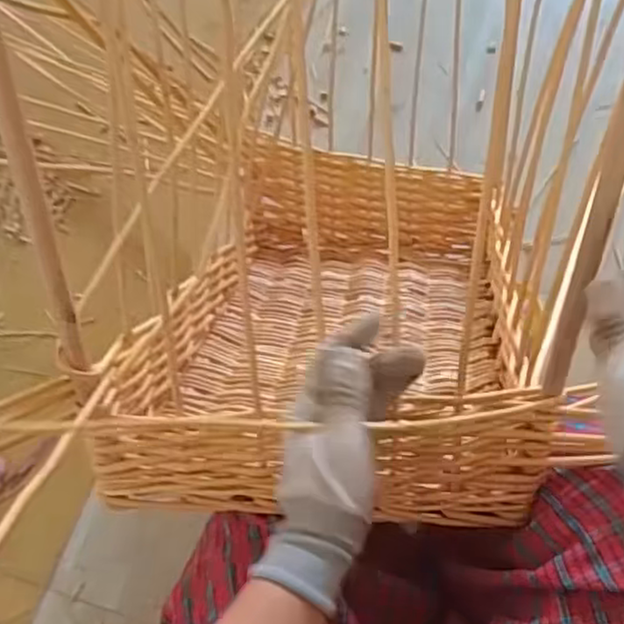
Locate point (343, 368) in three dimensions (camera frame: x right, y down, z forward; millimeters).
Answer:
(22, 38, 446)

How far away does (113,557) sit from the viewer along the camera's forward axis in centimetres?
92.7

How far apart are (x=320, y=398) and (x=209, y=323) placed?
34.4 centimetres

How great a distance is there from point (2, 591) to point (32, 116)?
65.6 cm

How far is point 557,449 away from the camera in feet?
1.61

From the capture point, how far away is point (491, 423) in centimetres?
49.9

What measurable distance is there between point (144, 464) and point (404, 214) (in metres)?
0.55

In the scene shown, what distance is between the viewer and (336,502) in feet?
1.37

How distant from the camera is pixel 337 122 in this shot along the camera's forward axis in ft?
3.64

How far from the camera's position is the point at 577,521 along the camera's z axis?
0.46m

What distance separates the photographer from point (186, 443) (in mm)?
549

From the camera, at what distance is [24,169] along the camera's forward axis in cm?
45.2

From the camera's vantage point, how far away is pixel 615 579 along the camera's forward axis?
420 millimetres

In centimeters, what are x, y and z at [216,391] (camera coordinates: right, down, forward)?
(-9.1, 8.4, 70.6)

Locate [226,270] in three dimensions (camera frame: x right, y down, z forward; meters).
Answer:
(-0.091, -0.039, 0.836)

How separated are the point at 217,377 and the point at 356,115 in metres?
0.55
